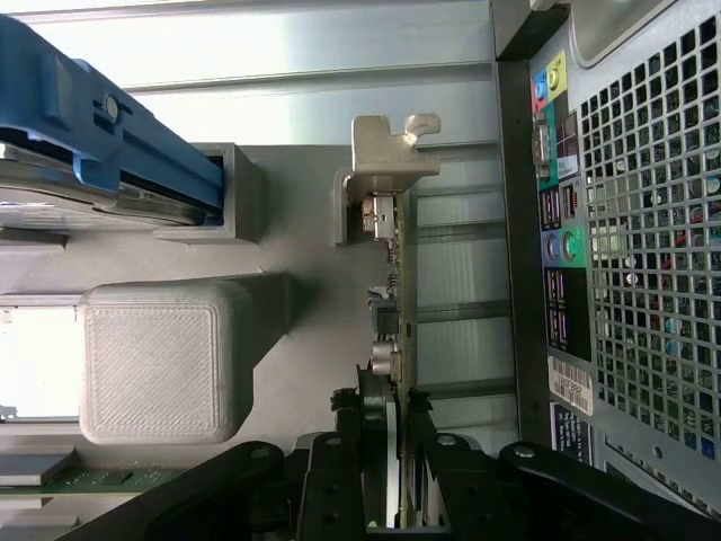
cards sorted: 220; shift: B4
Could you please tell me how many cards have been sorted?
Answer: So far, 220 cards have been sorted.
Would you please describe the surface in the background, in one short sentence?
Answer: The background is a grey metal surface with raised ridges.
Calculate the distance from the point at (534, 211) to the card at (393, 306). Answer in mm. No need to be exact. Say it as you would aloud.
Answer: ninety-six millimetres
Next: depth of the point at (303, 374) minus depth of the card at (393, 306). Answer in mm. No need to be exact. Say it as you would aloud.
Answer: sixty-eight millimetres
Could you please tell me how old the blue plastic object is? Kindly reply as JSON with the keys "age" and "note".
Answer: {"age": null, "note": "The photo can't show how old the blue plastic object is."}
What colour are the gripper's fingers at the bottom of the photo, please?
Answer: Mostly black
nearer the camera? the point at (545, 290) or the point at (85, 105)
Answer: the point at (85, 105)
